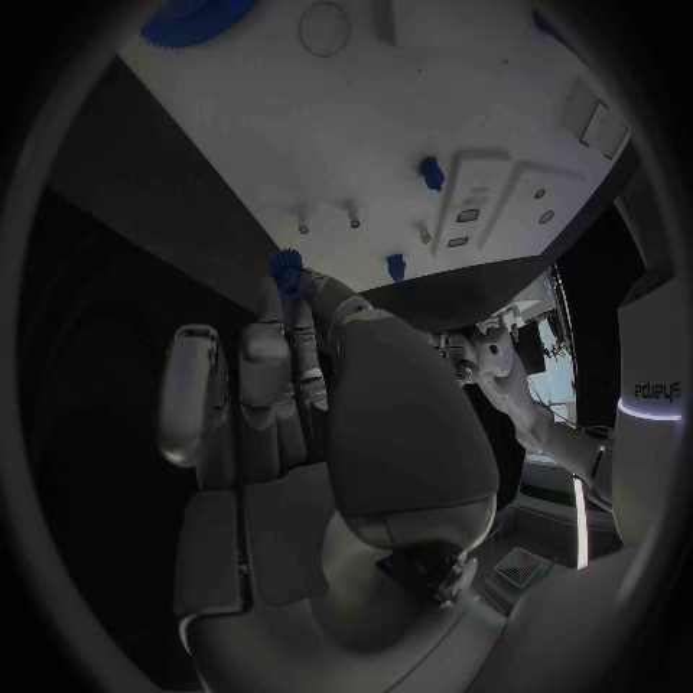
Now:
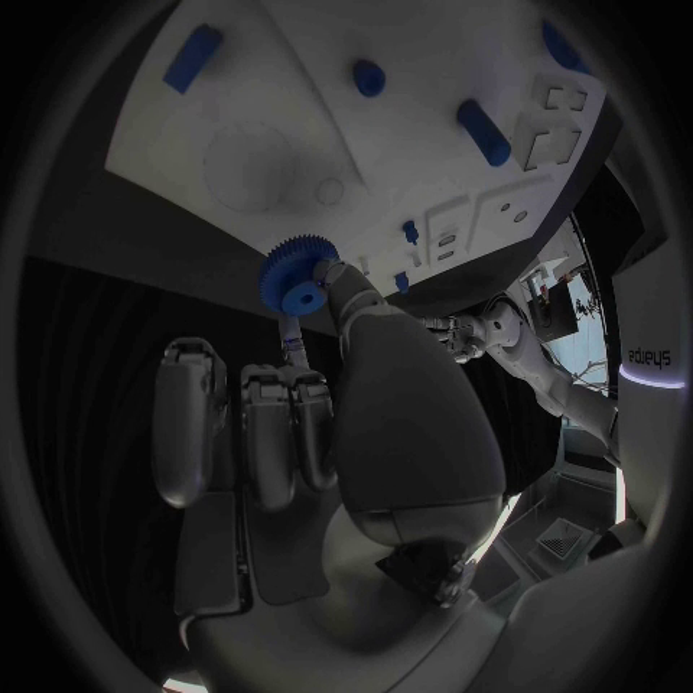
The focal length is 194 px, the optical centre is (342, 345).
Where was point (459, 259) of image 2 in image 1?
[467, 257]
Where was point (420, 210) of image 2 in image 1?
[452, 147]
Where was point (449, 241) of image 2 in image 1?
[470, 219]
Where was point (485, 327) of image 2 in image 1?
[479, 350]
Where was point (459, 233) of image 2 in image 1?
[484, 209]
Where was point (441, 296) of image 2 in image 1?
[429, 308]
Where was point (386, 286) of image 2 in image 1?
[376, 270]
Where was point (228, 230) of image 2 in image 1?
[152, 75]
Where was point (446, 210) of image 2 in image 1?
[484, 160]
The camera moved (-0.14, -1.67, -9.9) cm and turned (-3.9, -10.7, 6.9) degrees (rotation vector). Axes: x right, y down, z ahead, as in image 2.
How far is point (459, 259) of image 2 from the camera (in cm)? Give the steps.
Same point in image 1: (467, 257)
Lens distortion: too large to triangulate
Depth: about 27.8 cm
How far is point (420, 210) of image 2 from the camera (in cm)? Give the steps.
Same point in image 1: (452, 147)
Lens distortion: too large to triangulate
Depth: about 17.2 cm
